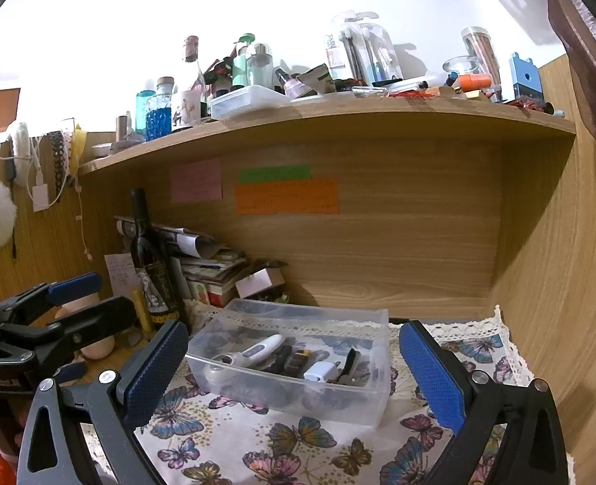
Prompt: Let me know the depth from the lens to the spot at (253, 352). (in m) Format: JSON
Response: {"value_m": 0.339}

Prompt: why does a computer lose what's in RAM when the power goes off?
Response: Ordinary RAM is volatile, so it needs constant power to hold its data.

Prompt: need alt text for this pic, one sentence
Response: Open gripper jaws in front of a clear bin of small items on a butterfly-print cloth, under a curved wooden shelf full of bottles and odds and ends.

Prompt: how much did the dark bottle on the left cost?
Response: Can't tell, nothing in the photo shows what was paid for it.

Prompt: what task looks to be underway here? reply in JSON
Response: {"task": "likely picking up or moving the clear plastic bin or something in it", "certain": false}

